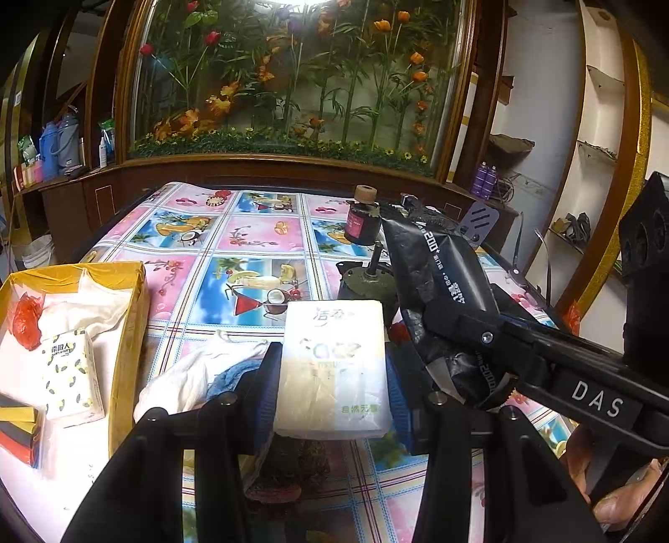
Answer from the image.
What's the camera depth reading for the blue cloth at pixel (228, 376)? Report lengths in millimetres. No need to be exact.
about 147 mm
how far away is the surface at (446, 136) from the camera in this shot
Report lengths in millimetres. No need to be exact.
about 1221 mm
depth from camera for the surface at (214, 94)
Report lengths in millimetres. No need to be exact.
about 902 mm
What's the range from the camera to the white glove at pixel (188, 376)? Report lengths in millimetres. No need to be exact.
about 137 mm
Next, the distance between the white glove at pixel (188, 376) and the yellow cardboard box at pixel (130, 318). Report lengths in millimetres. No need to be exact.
about 82 mm
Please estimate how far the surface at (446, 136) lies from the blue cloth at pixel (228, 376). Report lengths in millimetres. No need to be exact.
about 1579 mm
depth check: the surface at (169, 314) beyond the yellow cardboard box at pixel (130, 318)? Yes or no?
yes
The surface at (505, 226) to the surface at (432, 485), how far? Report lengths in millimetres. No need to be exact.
about 1830 mm
